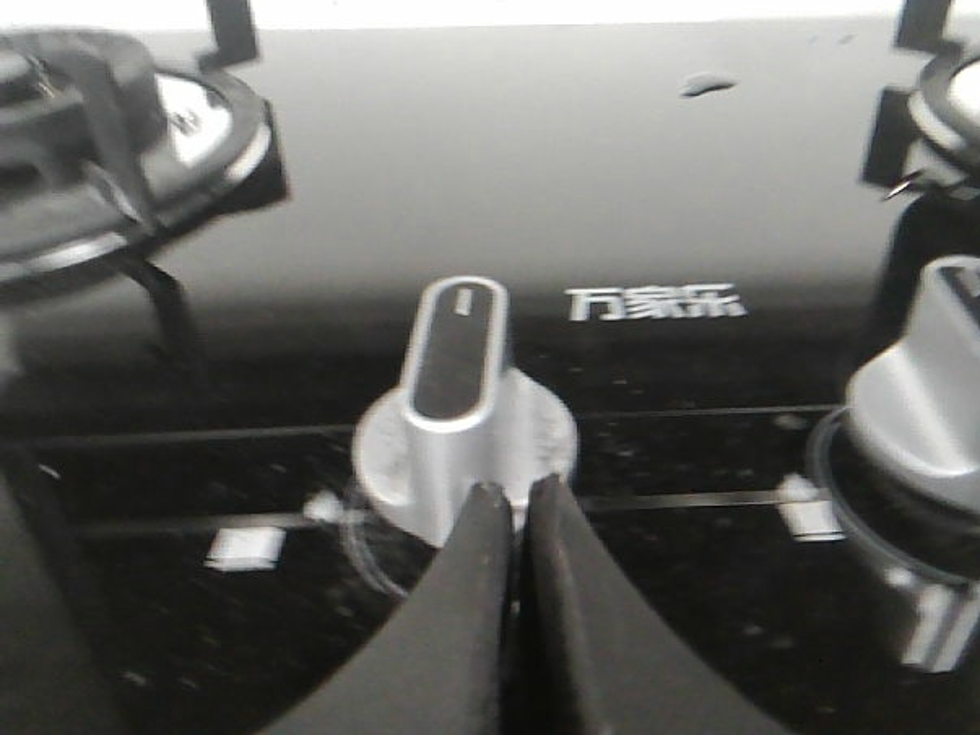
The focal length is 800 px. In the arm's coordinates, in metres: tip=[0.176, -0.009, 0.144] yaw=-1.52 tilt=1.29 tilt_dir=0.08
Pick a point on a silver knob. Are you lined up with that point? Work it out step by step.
Silver knob: pixel (459, 395)
Where the gripper would land if lowered straight down: (531, 682)
Gap right in the picture ~ -0.010 m
Gap up in the picture ~ 0.026 m
Picture right, in the arm's axes = (cos(yaw), sin(yaw)) = (cos(-1.52), sin(-1.52)) = (0.051, -0.999)
Picture up, in the arm's axes = (-sin(yaw), cos(yaw)) = (0.999, 0.051)
Move = gap right * picture right + gap up * picture up = -0.010 * (0.051, -0.999) + 0.026 * (0.999, 0.051) = (0.025, 0.011) m
Target = tip + move = (0.176, -0.009) + (0.025, 0.011) = (0.201, 0.002) m
Length of the move = sqrt(0.025**2 + 0.011**2) = 0.027 m
Lined up (within 0.02 m)? 0.027 >= 0.02, so no
